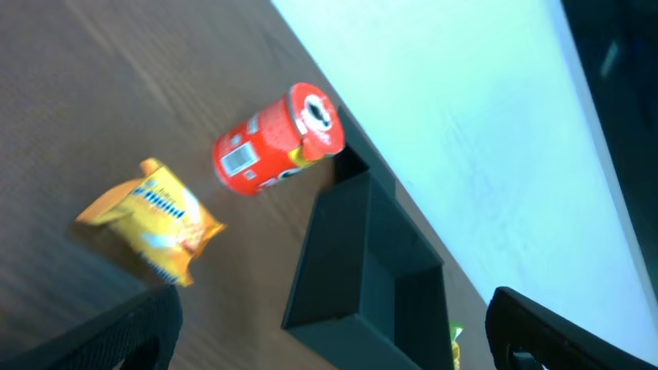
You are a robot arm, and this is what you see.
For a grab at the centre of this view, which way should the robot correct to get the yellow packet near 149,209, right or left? left
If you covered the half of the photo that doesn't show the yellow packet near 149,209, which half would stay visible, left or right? left
